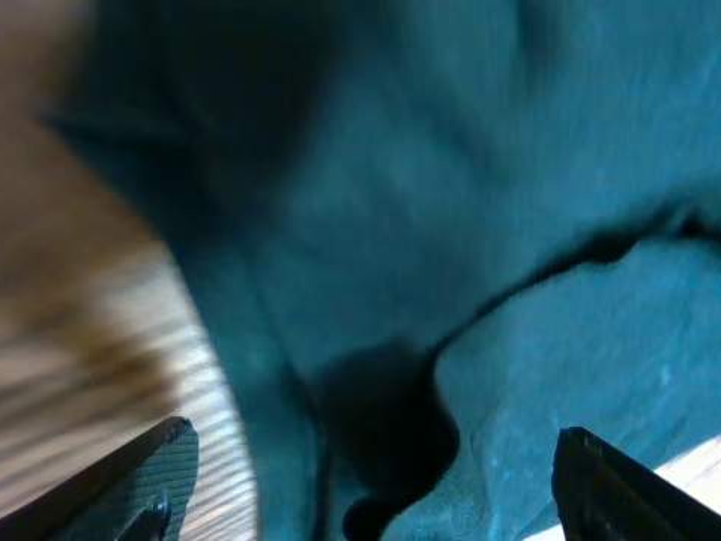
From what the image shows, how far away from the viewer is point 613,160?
110mm

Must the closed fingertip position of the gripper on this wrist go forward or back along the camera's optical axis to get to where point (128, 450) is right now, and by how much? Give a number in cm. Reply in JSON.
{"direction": "back", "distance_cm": 1.8}

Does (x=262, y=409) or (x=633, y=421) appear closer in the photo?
(x=262, y=409)

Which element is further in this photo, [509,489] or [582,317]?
[509,489]

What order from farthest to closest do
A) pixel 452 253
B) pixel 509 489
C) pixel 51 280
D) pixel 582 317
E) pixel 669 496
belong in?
1. pixel 509 489
2. pixel 582 317
3. pixel 452 253
4. pixel 51 280
5. pixel 669 496

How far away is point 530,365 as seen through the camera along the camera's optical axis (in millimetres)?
129

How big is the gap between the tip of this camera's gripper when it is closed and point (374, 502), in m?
0.050

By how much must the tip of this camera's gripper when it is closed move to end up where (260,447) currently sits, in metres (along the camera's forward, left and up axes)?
(0.020, 0.026, -0.007)

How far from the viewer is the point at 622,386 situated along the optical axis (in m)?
0.148

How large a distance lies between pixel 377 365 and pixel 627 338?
0.252ft

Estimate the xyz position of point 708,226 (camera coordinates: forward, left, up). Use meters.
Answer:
(0.132, -0.098, 0.012)

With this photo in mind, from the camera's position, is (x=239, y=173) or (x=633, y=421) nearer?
(x=239, y=173)

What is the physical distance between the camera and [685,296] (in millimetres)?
139

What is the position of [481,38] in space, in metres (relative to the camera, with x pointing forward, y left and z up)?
(0.086, -0.022, 0.041)

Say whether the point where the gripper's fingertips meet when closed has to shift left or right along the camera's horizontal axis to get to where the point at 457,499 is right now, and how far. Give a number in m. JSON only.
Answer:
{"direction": "right", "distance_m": 0.026}

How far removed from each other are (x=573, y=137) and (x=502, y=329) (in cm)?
4.8

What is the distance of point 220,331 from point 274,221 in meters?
0.026

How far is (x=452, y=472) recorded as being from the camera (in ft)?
0.450

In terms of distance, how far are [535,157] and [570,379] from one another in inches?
2.74

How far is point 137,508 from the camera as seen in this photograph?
0.246 feet

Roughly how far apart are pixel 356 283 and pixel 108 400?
0.054 meters

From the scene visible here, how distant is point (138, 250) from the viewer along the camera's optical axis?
0.086 metres

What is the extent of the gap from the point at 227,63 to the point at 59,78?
24 mm

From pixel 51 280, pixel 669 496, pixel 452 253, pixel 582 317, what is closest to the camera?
pixel 669 496

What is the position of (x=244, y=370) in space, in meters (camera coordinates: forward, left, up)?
(0.103, 0.024, -0.021)

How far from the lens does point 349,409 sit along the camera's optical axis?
11.7cm

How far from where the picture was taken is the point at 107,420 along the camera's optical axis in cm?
9.9
